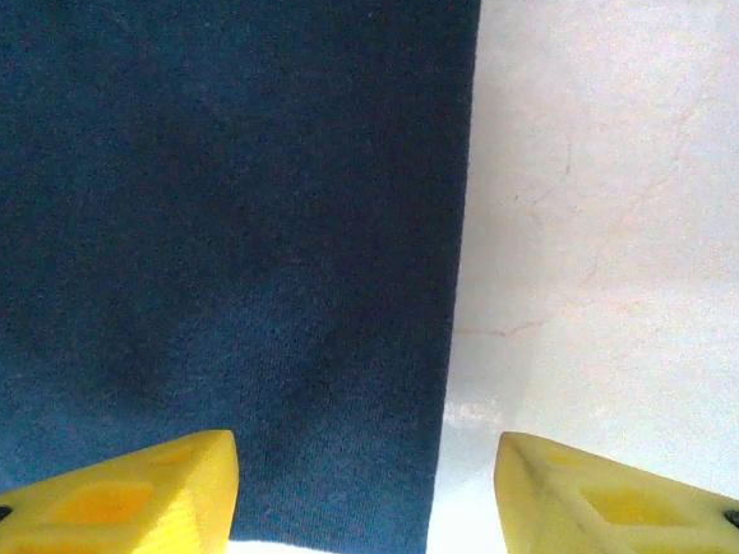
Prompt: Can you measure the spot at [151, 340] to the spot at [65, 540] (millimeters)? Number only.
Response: 74

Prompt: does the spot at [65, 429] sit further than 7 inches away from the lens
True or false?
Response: False.

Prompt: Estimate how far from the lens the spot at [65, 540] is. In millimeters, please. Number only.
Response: 58

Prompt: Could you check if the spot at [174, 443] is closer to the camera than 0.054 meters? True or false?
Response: False.

